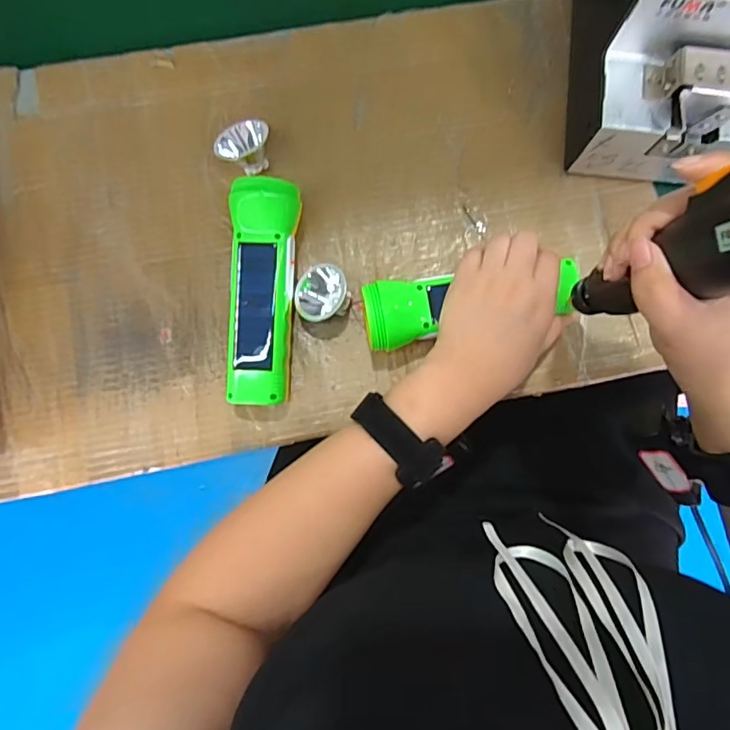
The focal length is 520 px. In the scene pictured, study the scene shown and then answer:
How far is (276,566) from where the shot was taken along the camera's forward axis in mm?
326

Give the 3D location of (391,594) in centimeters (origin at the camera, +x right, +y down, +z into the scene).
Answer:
(1.4, 10.9, 26.0)

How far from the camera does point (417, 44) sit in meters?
0.416

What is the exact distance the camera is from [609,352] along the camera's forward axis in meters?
0.403

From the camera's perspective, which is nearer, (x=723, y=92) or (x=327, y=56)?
(x=723, y=92)

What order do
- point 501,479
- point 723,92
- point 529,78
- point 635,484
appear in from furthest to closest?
point 501,479, point 635,484, point 529,78, point 723,92

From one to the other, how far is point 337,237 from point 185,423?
0.186 metres

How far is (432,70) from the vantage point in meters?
0.416

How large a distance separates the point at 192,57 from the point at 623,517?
539mm

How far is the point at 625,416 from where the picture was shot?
0.474 meters

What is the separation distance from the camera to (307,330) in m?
0.419

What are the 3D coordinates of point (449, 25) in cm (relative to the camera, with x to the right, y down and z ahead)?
(7.3, -29.1, 42.0)

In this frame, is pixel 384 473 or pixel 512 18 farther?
pixel 512 18

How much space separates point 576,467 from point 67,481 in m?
0.427

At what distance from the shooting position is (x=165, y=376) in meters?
0.423

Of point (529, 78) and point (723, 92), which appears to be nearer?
point (723, 92)

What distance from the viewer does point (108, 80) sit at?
435mm

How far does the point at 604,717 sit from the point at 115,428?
0.371m

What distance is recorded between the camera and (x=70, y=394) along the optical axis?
427 mm

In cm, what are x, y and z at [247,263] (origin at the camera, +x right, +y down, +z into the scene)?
(-8.3, -7.5, 38.5)

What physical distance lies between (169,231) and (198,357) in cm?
10.3

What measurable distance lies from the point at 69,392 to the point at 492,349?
12.64 inches

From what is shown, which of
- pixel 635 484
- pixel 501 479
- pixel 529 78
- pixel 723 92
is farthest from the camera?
pixel 501 479
